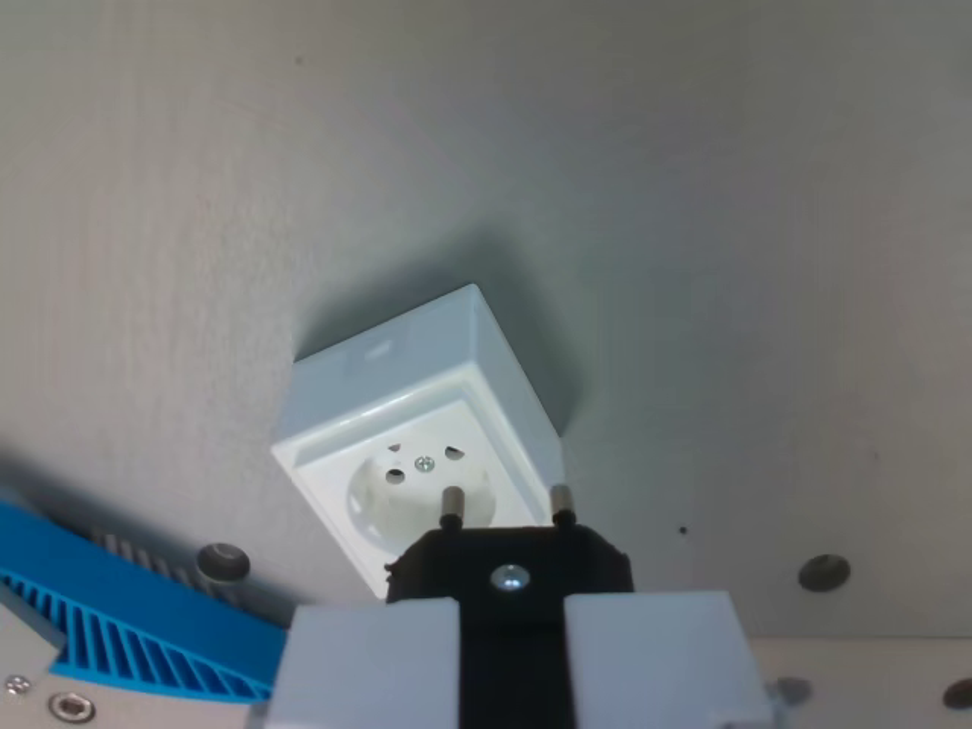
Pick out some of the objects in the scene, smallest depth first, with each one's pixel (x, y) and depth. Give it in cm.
- white power socket: [374, 427]; 24.8 cm
- blue plastic part: [125, 624]; 30.3 cm

